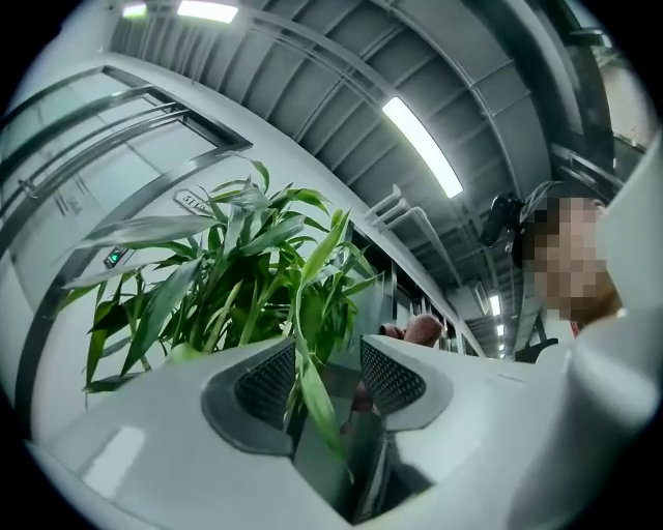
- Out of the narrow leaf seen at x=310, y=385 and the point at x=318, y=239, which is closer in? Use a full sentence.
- Comparing the narrow leaf seen at x=310, y=385 and the point at x=318, y=239, the smaller distance from the camera belongs to the narrow leaf seen at x=310, y=385.
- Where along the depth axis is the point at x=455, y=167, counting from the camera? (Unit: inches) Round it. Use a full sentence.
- Along the camera's viewing axis, the point at x=455, y=167 is 54 in out.
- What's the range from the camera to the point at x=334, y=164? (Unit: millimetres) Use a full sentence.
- In this image, the depth of the point at x=334, y=164 is roughly 1756 mm.
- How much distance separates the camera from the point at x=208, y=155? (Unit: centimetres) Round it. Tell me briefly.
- The point at x=208, y=155 is at a depth of 81 cm.
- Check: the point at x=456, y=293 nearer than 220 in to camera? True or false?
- True.
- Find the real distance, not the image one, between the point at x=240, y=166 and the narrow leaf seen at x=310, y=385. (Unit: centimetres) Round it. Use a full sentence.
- The narrow leaf seen at x=310, y=385 lies at a distance from the point at x=240, y=166 of about 135 cm.
